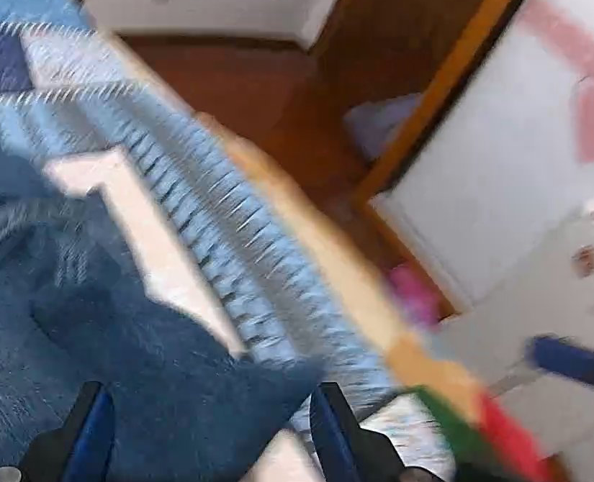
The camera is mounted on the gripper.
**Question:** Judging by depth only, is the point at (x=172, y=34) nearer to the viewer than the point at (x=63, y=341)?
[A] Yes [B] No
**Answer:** [B]

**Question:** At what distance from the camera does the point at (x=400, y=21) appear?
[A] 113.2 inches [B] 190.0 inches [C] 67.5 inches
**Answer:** [C]

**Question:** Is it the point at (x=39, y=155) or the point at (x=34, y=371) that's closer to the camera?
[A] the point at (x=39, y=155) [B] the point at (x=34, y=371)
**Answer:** [B]

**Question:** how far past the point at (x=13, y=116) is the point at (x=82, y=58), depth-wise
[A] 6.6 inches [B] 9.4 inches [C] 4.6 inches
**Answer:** [C]

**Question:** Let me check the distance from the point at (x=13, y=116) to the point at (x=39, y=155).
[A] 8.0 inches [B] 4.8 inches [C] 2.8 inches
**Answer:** [C]

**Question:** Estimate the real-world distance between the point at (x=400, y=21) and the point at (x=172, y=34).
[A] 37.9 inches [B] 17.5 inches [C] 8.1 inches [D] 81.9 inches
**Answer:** [A]

